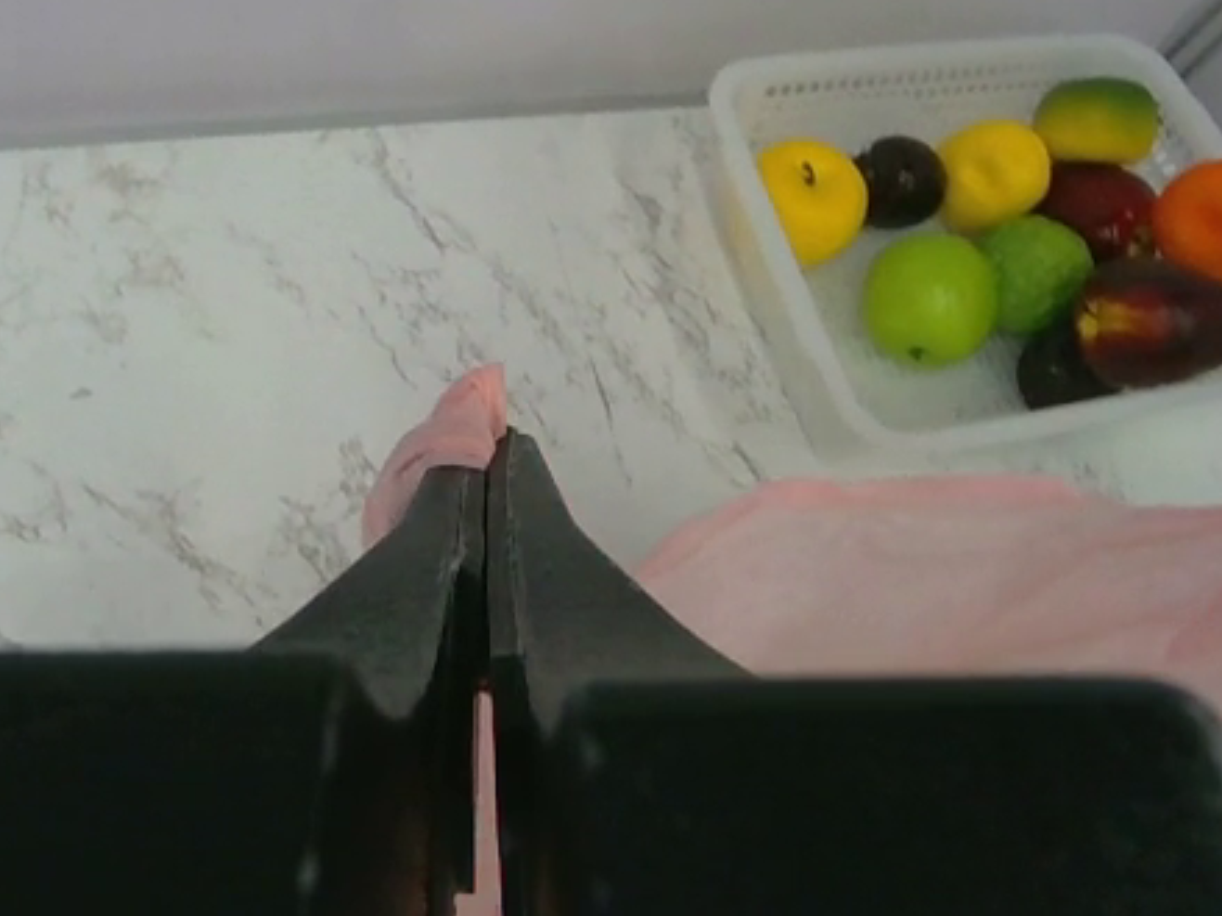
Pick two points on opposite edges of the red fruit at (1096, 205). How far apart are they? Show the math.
Real span ≈ 6.3 cm
Edges: (1094, 257), (1098, 165)
Apparent span = sqrt((1098 - 1094)^2 + (257 - 165)^2) = 92 px
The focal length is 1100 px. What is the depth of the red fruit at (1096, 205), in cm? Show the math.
Distance = focal length * real span / apparent span = 1100 * 6.3 / 92 = 75.3 cm
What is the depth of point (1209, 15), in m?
0.852
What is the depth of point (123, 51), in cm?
64.9
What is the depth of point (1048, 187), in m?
0.724
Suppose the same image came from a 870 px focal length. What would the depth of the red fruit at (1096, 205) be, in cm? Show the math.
Distance = focal length * real span / apparent span = 870 * 6.3 / 92 = 59.6 cm
